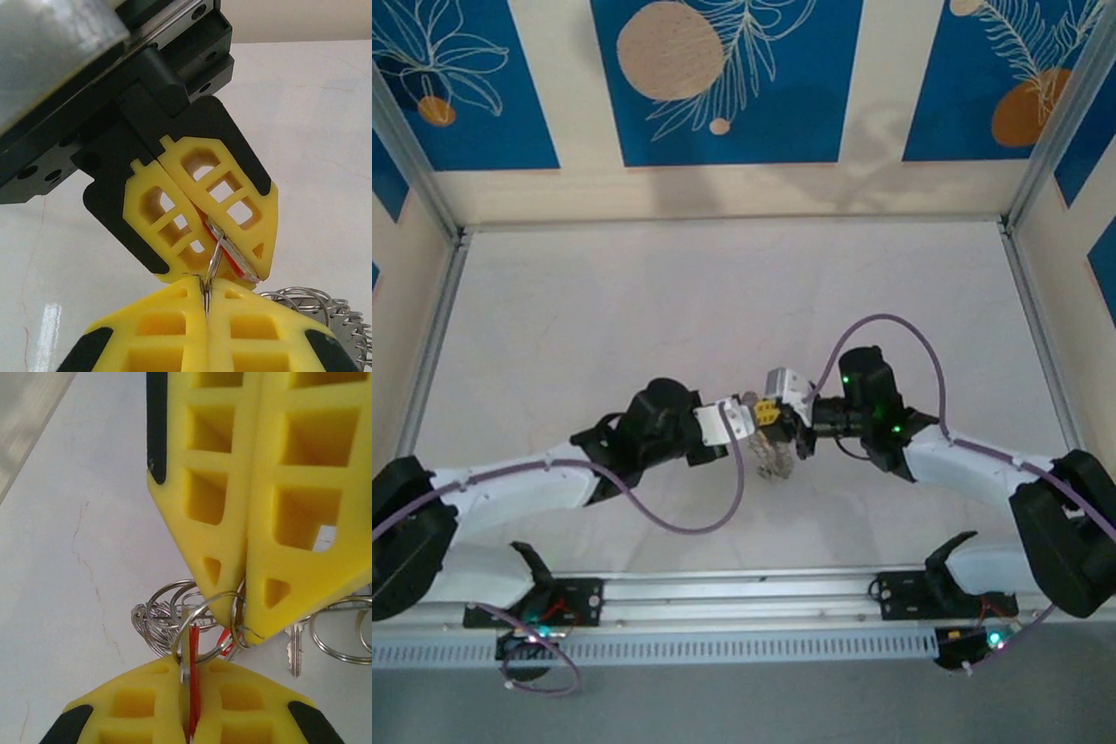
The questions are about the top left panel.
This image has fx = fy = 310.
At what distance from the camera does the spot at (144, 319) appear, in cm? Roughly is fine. Roughly 7 centimetres
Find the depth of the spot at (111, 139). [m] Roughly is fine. Roughly 0.10 metres
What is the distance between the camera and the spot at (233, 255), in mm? Roughly 108 millimetres
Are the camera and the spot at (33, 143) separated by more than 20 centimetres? No
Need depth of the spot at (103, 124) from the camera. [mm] Roughly 98 millimetres
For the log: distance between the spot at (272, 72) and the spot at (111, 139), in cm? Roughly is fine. Roughly 48 centimetres
